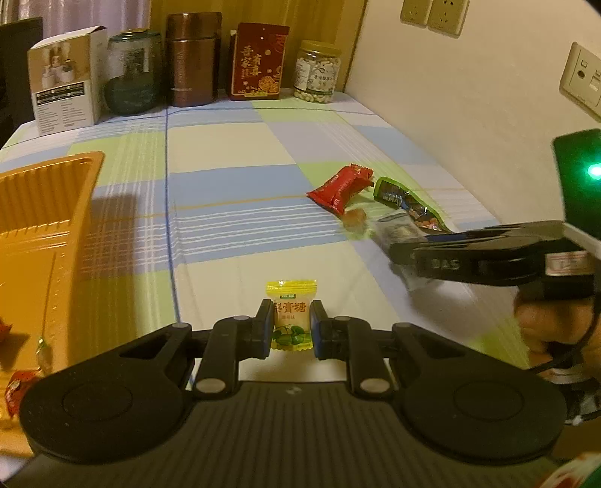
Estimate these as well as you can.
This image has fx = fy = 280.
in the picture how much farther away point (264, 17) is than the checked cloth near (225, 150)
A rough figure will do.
The extra depth of point (264, 17) over the checked cloth near (225, 150) is 104 mm.
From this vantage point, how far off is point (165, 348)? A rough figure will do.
Seen from the camera, point (165, 348) lies at a depth of 75 mm.
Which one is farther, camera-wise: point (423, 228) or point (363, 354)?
Of point (423, 228) and point (363, 354), the more remote from the camera is point (423, 228).
